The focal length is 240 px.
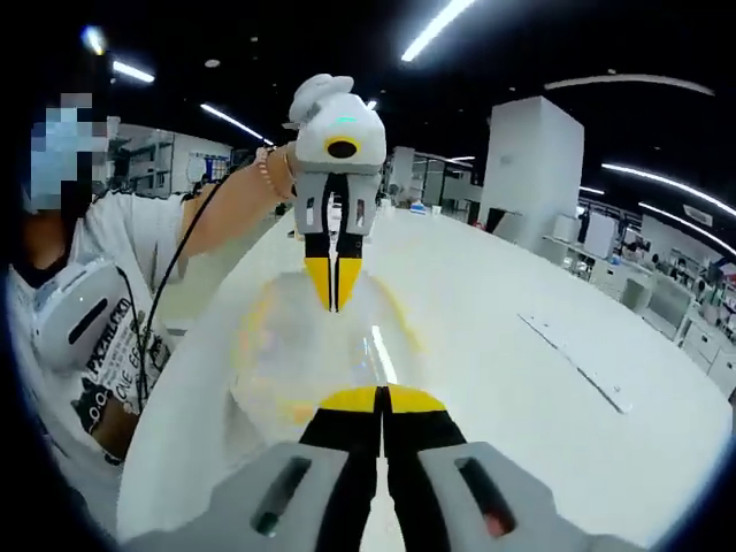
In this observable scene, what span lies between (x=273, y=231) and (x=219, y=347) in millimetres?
614

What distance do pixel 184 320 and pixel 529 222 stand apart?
3160 millimetres

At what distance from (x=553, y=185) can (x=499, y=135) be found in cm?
111.4

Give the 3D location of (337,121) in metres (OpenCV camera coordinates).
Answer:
(-0.032, -0.118, 0.150)

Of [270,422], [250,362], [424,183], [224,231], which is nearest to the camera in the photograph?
[270,422]

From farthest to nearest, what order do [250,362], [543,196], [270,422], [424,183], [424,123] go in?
[424,183] → [424,123] → [543,196] → [250,362] → [270,422]

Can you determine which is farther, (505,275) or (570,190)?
(570,190)

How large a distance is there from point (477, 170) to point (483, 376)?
4144 mm

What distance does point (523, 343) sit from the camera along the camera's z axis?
332mm

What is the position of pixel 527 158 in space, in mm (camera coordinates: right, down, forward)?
(1829, -1535, 2354)

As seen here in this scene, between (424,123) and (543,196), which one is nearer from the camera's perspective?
(543,196)

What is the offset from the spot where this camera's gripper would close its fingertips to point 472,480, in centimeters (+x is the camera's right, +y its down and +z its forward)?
(1.2, -0.3, -8.4)

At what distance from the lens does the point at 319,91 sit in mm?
144

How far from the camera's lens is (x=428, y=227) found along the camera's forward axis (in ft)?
4.036

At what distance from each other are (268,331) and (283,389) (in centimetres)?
10.3

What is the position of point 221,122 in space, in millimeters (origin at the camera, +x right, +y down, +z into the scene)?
(-3453, -3420, 3542)

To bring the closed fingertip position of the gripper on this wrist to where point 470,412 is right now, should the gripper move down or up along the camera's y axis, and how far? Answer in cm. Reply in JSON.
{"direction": "down", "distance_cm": 8.0}

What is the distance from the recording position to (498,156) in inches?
112.43

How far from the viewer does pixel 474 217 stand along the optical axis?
361.9cm

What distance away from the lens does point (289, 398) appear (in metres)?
0.204

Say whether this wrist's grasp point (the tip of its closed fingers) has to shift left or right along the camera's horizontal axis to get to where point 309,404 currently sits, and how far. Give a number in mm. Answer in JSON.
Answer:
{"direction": "left", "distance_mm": 79}

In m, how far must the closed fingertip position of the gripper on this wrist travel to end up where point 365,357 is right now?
0.159

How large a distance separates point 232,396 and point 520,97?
3.976 meters

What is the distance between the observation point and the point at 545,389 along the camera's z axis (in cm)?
23.8

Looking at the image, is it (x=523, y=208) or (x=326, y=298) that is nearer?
(x=326, y=298)

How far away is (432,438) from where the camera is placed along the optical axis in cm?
6.4

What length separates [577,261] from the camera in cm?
208.4
